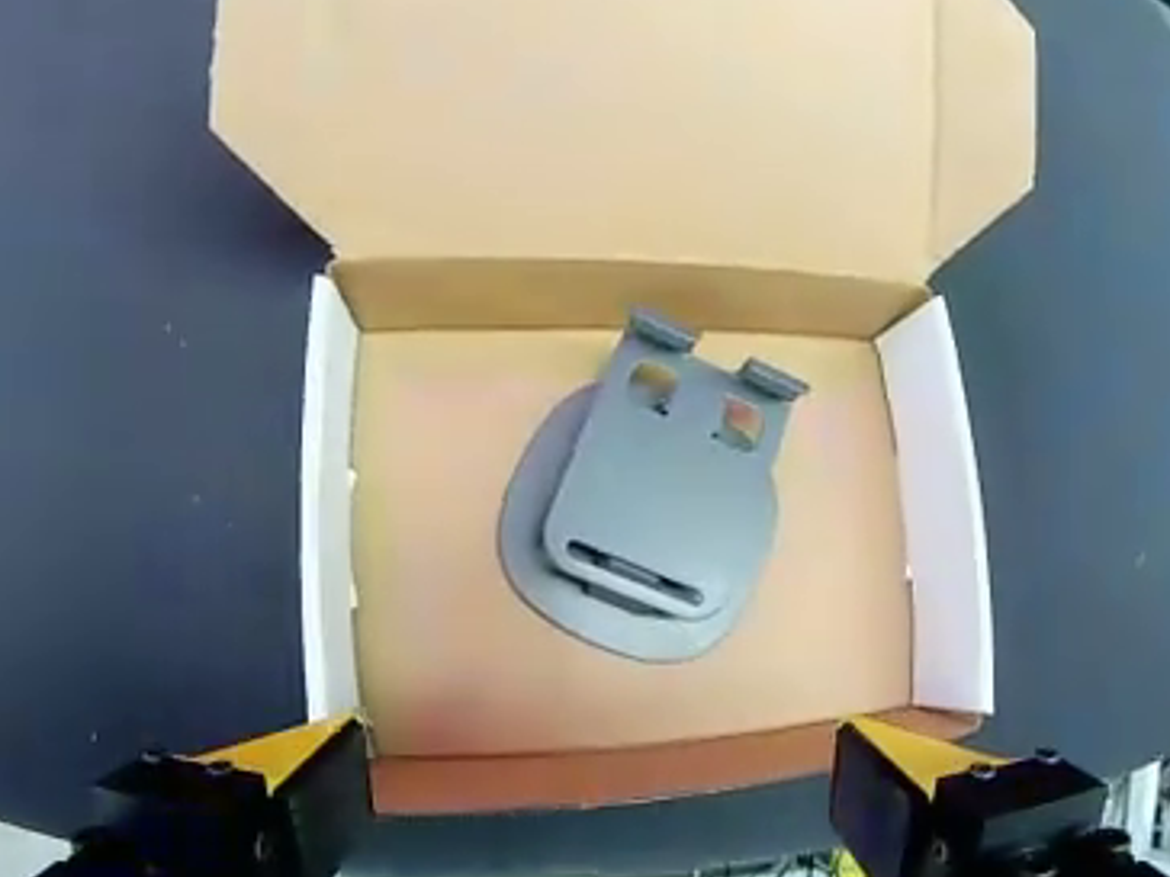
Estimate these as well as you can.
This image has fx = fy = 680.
The real-world width of the grey metal stand is close to 80 millimeters.
The distance between the lens and the box is 199 millimeters.
Measured in 3D, the distance from the grey metal stand at (647, 518) to the lid at (615, 53) is 134 millimeters.
